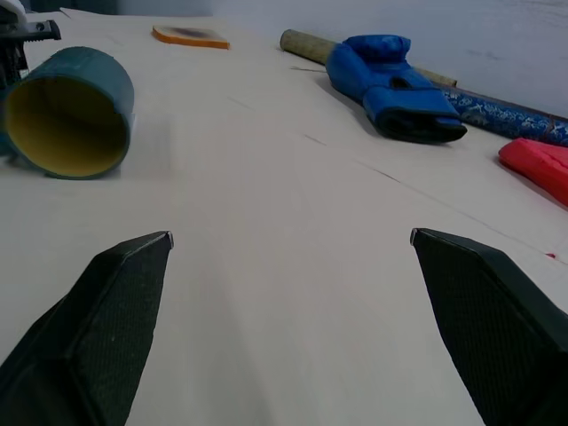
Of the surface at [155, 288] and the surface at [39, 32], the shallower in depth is the surface at [155, 288].
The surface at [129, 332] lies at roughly 73 millimeters from the camera.
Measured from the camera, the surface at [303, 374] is 175 millimeters away.
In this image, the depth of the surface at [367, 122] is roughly 524 millimeters.
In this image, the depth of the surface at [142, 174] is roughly 291 millimeters.
